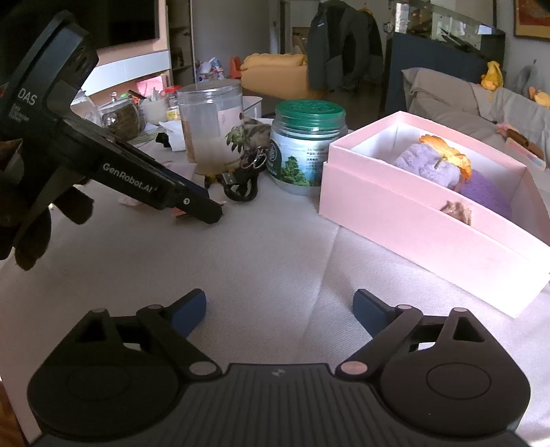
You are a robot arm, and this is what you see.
- Ranking the point at <242, 75> and the point at <408, 132> by distance from the camera, which comes out farther?
- the point at <242, 75>
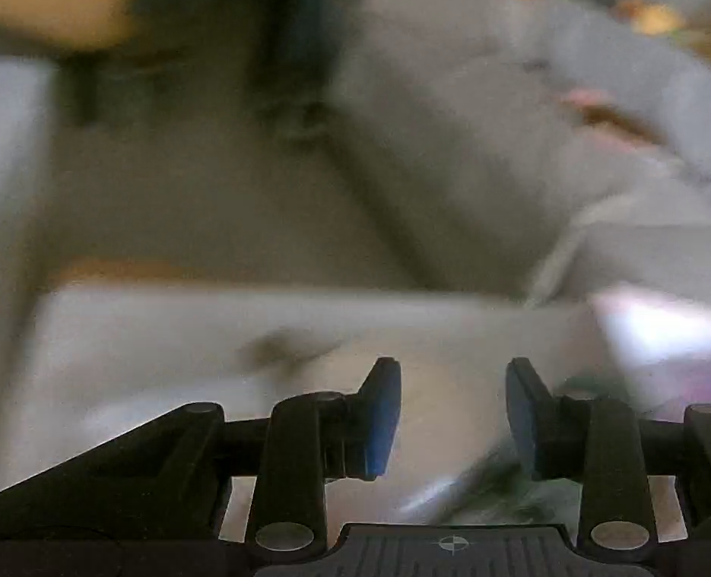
- Ranking the point at <492, 48> and the point at <214, 189> by distance from the camera, which comes out farther?
- the point at <492, 48>
